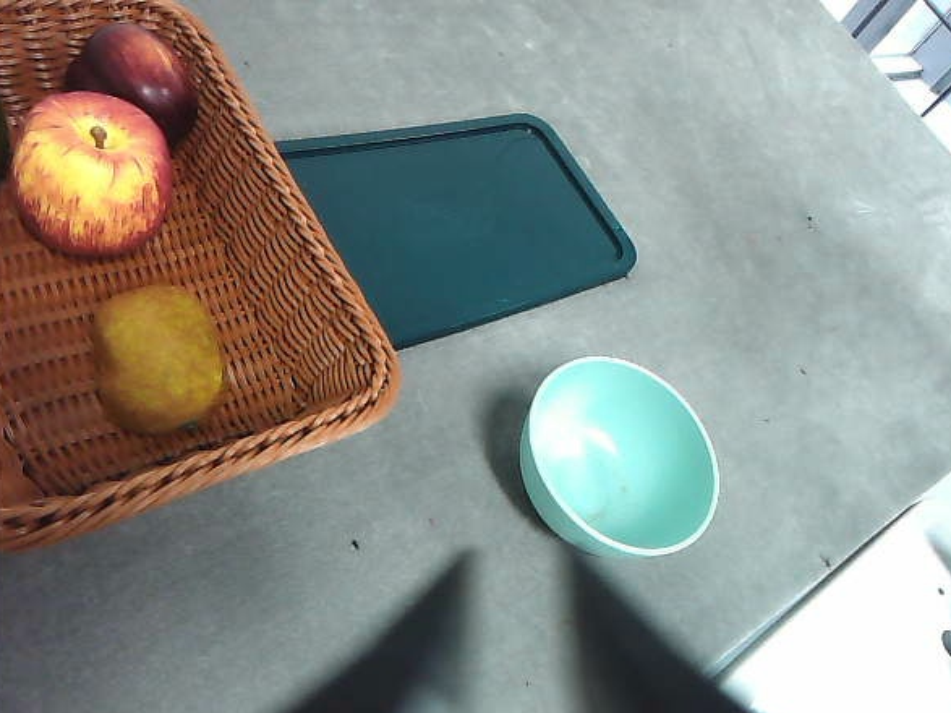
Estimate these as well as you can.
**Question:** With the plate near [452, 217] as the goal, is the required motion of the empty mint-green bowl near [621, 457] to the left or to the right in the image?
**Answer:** left

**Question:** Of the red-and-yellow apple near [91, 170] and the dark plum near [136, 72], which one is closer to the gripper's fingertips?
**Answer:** the red-and-yellow apple

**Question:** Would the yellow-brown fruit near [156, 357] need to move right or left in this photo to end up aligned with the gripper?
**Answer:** right

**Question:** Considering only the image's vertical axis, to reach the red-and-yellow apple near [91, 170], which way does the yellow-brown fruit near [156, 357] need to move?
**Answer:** up

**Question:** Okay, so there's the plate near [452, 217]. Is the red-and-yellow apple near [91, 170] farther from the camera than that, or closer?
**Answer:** closer

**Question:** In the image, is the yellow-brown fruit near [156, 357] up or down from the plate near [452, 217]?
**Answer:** down

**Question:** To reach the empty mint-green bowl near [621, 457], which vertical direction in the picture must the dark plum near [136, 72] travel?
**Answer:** down

